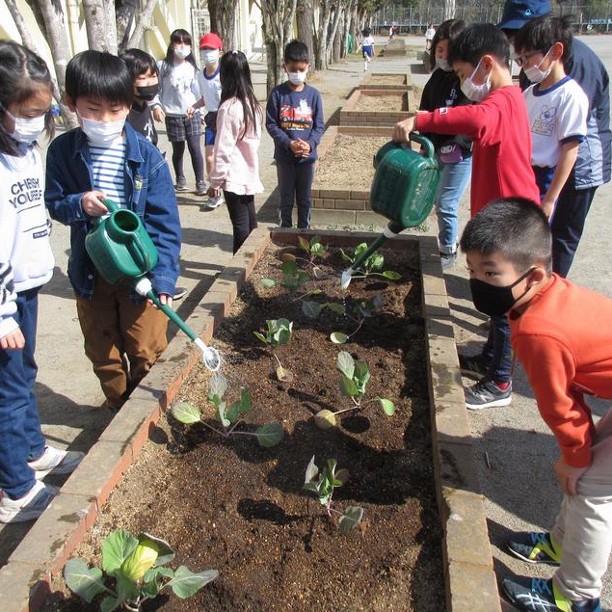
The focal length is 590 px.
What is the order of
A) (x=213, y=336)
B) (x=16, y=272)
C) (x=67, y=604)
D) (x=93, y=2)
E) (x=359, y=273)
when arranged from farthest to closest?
(x=93, y=2), (x=359, y=273), (x=213, y=336), (x=16, y=272), (x=67, y=604)

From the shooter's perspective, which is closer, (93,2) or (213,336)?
(213,336)

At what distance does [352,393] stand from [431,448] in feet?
1.26

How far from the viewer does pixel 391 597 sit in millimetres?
1744

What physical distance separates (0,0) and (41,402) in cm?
1236

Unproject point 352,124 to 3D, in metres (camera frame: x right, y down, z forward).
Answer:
(0.73, -2.87, 9.23)

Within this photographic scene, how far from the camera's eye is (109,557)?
1602 millimetres

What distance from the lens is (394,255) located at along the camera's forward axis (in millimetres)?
4116

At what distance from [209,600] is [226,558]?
0.15m

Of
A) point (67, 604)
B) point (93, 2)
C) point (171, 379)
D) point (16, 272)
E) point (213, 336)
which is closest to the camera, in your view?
point (67, 604)

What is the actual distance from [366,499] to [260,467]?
0.42 metres

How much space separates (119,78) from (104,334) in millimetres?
1093

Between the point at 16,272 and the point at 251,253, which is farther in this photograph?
the point at 251,253

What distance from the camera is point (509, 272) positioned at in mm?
1777

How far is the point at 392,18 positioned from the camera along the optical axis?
66.1 metres

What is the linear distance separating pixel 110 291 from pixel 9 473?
2.66 feet

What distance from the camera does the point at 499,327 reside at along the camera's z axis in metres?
2.94

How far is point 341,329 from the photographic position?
10.7ft

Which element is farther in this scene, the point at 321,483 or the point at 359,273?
the point at 359,273

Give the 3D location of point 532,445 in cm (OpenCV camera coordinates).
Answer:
(109, 67, 281)

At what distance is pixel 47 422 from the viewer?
9.84 feet

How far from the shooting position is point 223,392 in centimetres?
244

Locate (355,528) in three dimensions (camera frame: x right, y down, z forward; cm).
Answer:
(17, 75, 197)
